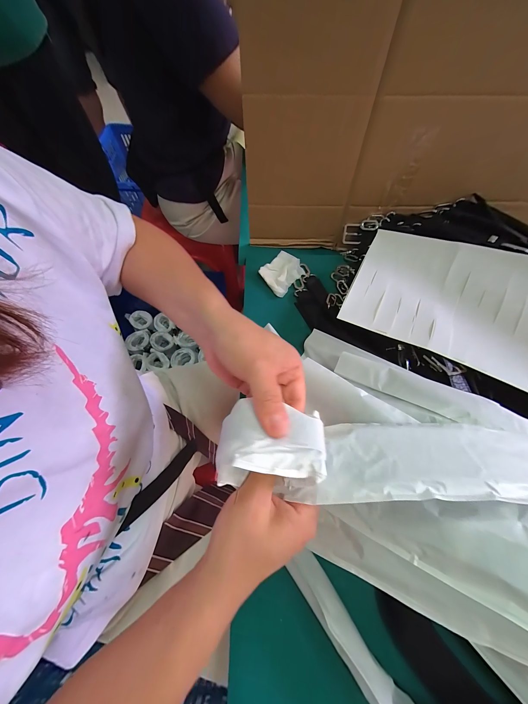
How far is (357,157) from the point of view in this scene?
41.9 cm

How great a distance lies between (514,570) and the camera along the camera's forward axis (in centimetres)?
14.8

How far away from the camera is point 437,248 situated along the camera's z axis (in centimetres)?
34.6

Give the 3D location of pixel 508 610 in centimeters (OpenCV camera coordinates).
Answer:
(14.7, 15.5, 14.5)

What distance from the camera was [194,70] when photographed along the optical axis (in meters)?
0.417

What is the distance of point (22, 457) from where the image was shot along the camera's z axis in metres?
0.160

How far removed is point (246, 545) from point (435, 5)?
52.2 centimetres

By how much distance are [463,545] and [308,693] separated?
0.734 ft

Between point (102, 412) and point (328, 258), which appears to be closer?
point (102, 412)

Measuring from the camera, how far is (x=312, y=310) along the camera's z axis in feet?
1.259

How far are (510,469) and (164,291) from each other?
333 mm

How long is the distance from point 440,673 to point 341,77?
0.598 m

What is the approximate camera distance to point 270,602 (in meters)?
0.250

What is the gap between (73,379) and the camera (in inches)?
7.52

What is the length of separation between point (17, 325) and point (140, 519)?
289 millimetres

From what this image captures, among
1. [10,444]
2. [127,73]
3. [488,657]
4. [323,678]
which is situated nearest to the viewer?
[10,444]

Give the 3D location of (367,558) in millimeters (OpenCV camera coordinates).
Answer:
(83, 165, 191)

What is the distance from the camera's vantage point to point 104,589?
28.0 centimetres

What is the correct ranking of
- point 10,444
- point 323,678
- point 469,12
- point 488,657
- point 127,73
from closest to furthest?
point 10,444
point 488,657
point 323,678
point 469,12
point 127,73

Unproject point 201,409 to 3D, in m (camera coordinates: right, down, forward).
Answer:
(-0.118, 0.107, 0.450)

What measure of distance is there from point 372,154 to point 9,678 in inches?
25.40

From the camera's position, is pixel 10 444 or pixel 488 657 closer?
pixel 10 444
